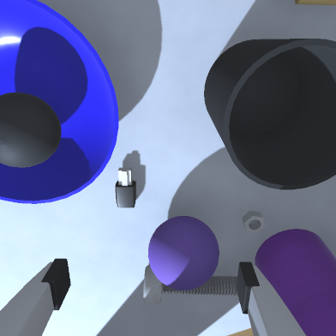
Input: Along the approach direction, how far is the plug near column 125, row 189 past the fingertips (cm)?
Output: It's 12.2 cm.
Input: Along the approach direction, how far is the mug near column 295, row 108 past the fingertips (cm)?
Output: It's 12.5 cm.
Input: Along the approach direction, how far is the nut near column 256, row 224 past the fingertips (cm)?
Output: It's 13.6 cm.
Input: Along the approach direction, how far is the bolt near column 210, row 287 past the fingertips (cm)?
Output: It's 11.6 cm.
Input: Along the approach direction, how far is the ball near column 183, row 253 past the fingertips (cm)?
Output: It's 7.9 cm.
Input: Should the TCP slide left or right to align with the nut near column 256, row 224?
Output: Easy: right.
